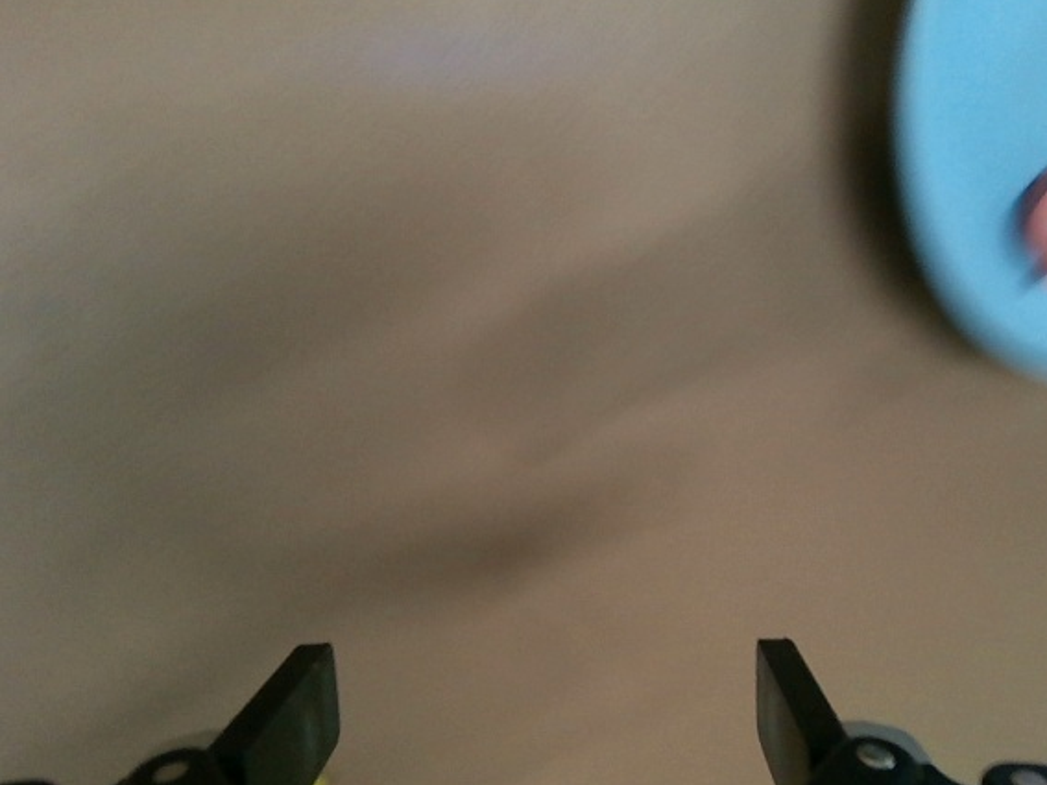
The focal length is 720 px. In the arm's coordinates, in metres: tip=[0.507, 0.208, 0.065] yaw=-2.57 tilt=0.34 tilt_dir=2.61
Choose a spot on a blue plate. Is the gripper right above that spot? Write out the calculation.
Blue plate: at (1036, 45)
Going straight down, the gripper lands at: (522, 490)
Error right in the picture: about 0.147 m
Error up in the picture: about 0.128 m
Picture right, in the arm's axes = (cos(yaw), sin(yaw)) = (cos(-2.57), sin(-2.57)) = (-0.841, -0.541)
Picture up, in the arm's axes = (-sin(yaw), cos(yaw)) = (0.541, -0.841)
Move = error right * picture right + error up * picture up = 0.147 * (-0.841, -0.541) + 0.128 * (0.541, -0.841) = (-0.054, -0.187) m
Goal = tip + move = (0.507, 0.208) + (-0.054, -0.187) = (0.453, 0.021) m
Length of the move = sqrt((-0.054)^2 + (-0.187)^2) = 0.195 m
Lined up (within 0.02 m)? 0.195 >= 0.02, so no
